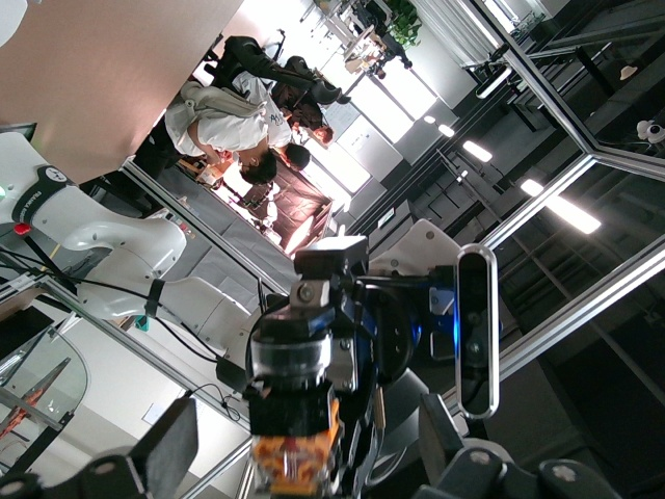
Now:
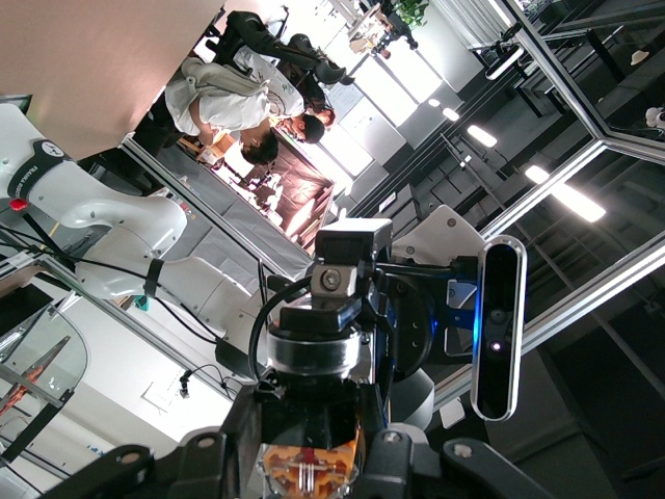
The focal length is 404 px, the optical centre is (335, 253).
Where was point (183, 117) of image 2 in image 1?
[183, 140]
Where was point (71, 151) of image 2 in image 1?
[73, 175]
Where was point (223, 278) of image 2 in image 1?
[223, 297]
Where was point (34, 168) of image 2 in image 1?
[38, 194]
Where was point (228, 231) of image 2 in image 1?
[227, 250]
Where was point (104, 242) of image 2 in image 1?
[105, 264]
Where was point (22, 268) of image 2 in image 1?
[23, 291]
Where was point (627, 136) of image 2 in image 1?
[616, 151]
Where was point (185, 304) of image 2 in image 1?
[186, 323]
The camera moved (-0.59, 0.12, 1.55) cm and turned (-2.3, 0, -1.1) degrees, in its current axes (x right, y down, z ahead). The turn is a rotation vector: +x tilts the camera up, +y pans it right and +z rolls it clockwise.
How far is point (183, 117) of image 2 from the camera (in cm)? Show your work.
In image 1: (183, 140)
Lens distortion: small
Corrected for the turn = (183, 140) rotated by (2.3, 0, 1.1) degrees = (184, 119)
Shift in y = 119 - 117 = 2 px, too small to triangulate
Estimated depth ≈ 231.8 cm
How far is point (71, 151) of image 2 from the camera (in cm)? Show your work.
In image 1: (73, 175)
Lens distortion: small
Corrected for the turn = (73, 175) rotated by (2.3, 0, 1.1) degrees = (72, 153)
Shift in y = 153 - 151 = 2 px, too small to triangulate
Estimated depth ≈ 114.5 cm
